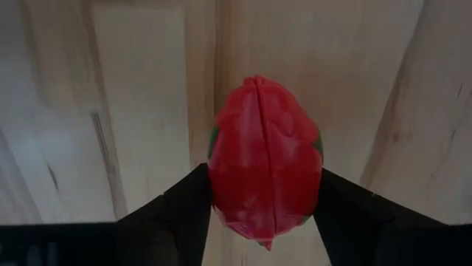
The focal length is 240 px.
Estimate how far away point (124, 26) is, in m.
0.10
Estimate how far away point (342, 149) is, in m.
0.12
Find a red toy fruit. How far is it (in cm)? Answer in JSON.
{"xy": [266, 152], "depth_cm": 7.7}
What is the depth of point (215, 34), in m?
0.10
